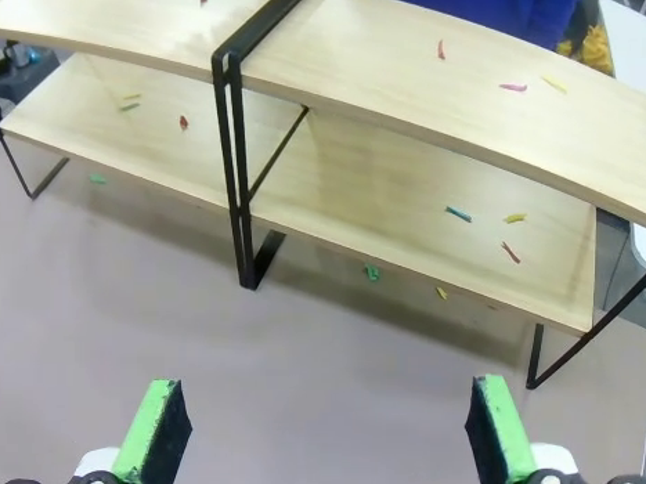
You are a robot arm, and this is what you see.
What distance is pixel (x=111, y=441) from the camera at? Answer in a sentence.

The camera is separated from pixel (x=111, y=441) by 53.0 cm.

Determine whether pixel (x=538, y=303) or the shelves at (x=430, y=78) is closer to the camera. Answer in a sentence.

Of the two, pixel (x=538, y=303) and the shelves at (x=430, y=78), the one nearest the camera is the shelves at (x=430, y=78).

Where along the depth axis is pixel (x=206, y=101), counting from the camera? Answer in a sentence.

Relative to the camera, pixel (x=206, y=101) sits at a depth of 64.0 cm.

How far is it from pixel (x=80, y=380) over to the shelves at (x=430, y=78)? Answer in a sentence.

Pixel (x=80, y=380) and the shelves at (x=430, y=78) sit about 53.6 cm from each other.

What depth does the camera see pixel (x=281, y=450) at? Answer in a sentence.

The range from the camera to pixel (x=281, y=450) is 54.3 cm.

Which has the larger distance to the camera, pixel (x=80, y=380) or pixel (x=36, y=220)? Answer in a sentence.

Comparing pixel (x=36, y=220) and pixel (x=80, y=380), the more distant object is pixel (x=36, y=220).

